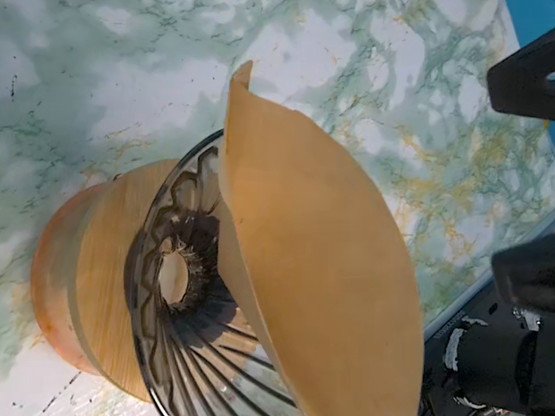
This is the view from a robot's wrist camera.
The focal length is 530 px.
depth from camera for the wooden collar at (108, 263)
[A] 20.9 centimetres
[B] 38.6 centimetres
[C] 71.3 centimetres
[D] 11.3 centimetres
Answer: A
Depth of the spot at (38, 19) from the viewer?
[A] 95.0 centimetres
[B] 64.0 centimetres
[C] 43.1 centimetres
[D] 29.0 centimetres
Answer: D
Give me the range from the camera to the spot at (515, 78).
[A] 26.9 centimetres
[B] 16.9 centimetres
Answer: B
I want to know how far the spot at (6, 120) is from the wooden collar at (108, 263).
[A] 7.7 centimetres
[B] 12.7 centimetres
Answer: B
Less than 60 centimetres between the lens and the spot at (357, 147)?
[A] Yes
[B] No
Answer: A
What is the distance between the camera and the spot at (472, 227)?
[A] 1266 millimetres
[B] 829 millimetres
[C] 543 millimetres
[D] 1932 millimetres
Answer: C
